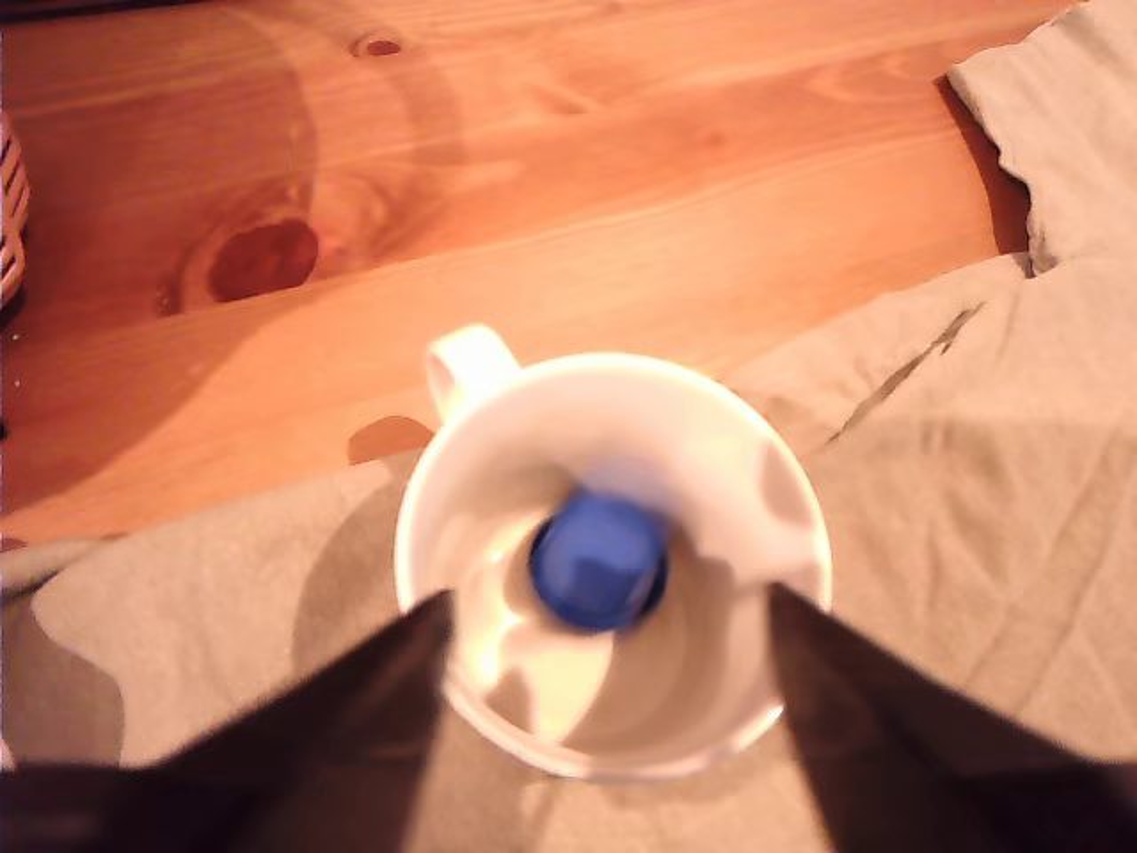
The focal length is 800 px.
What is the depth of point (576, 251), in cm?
27.5
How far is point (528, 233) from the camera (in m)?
0.275
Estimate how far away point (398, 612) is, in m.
0.215
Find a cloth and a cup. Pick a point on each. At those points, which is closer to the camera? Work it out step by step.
Cloth: pixel (956, 418), depth ≈ 25.6 cm
Cup: pixel (661, 697), depth ≈ 20.2 cm
Compare the depths: 20.2 < 25.6
Closer: cup
